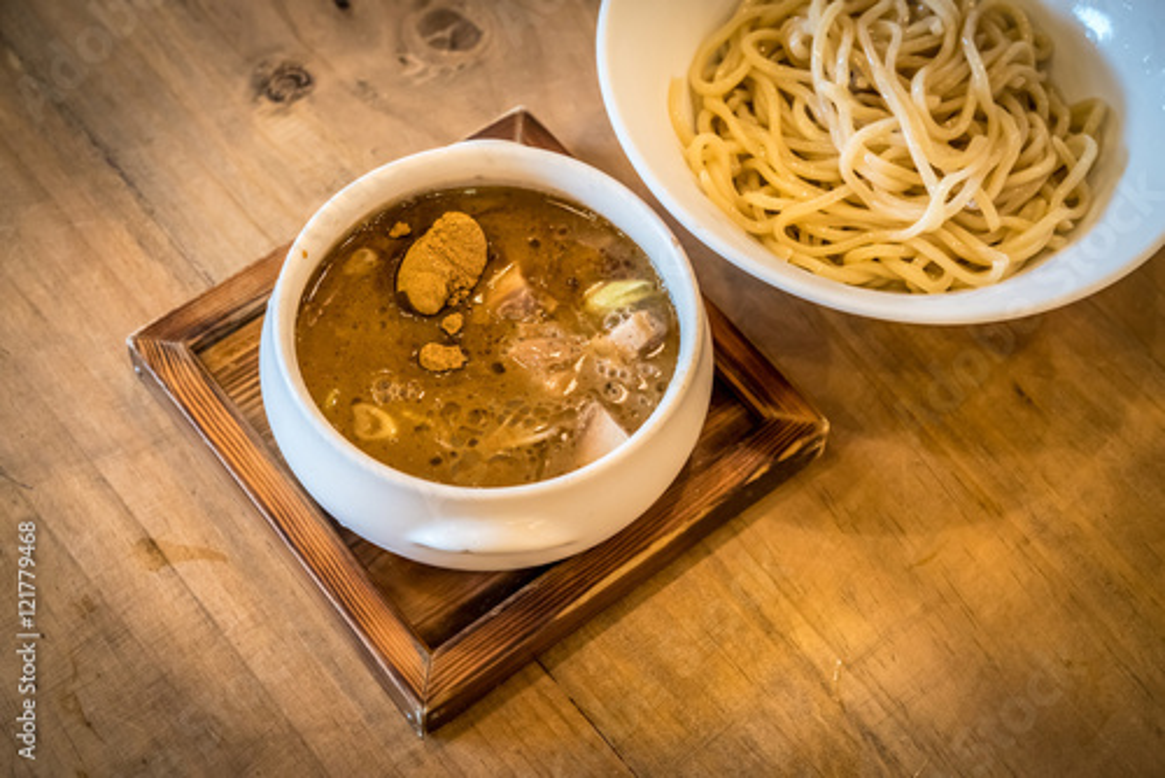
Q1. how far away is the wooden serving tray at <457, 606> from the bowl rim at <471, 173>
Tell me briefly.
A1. 14 cm or so.

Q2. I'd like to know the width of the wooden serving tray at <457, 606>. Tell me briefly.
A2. 21 cm wide.

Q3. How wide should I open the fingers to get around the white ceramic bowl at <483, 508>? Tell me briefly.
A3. Somewhere near 14 cm.

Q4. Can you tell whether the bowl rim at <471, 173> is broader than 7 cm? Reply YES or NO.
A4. YES.

